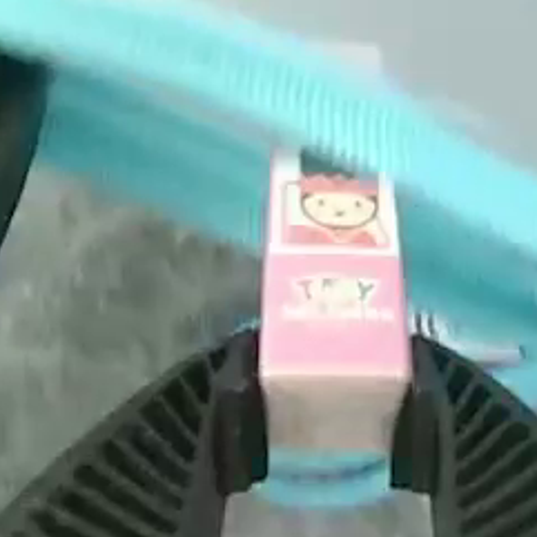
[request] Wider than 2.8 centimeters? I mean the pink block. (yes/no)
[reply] no
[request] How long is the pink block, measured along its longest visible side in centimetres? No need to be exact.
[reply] 4 centimeters
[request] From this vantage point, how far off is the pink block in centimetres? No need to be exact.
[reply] 12 centimeters
